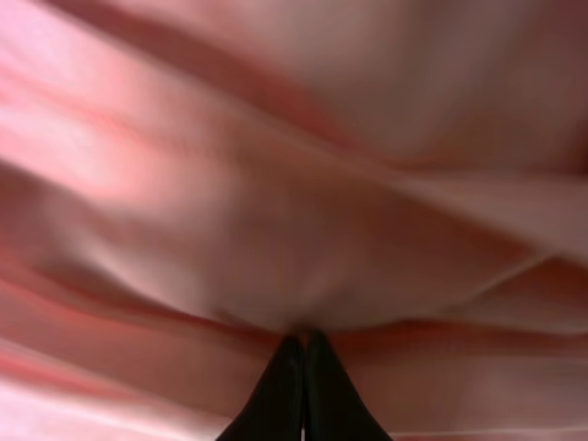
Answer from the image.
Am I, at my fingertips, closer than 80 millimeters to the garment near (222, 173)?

Yes

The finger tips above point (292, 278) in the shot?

No

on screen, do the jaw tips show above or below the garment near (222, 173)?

Below

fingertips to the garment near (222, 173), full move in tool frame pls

Left by 18 millimeters, then up by 44 millimeters, then forward by 11 millimeters

